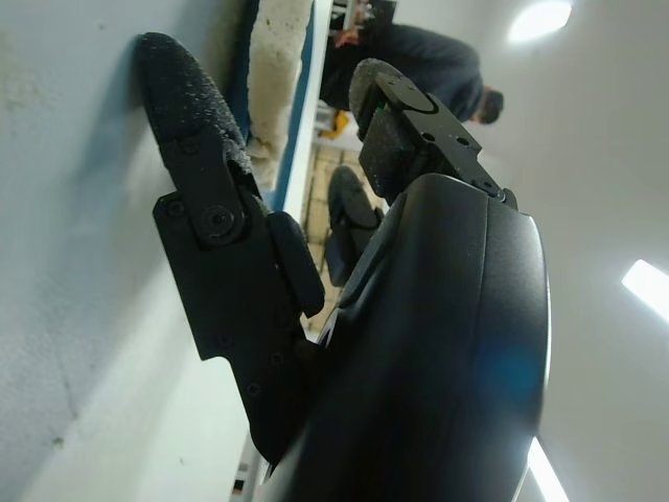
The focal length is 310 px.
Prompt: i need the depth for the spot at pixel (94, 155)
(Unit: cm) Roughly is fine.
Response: 8 cm, roughly.

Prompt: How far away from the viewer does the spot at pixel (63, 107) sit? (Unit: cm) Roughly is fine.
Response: Estimated at 7 cm.

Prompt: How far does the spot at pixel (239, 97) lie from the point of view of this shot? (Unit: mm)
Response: Somewhere near 161 mm.

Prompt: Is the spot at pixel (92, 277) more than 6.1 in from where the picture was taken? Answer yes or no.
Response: No

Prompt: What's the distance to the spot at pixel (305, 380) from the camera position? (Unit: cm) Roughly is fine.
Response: Depth: 7 cm.

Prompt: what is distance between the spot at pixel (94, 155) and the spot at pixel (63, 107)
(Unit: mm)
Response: Around 15 mm, point to point.

